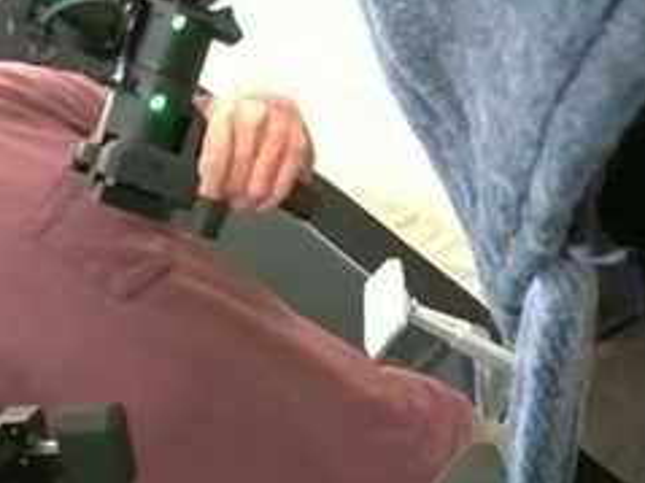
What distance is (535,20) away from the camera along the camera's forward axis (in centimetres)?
8.0

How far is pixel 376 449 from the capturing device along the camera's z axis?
82.4 cm

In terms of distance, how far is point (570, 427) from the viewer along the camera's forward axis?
7.9 cm

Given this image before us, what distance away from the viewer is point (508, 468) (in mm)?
83

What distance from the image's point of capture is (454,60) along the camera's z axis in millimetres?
89

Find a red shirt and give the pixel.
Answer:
(28, 381)

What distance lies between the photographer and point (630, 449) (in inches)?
5.39

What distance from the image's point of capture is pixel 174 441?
763 millimetres
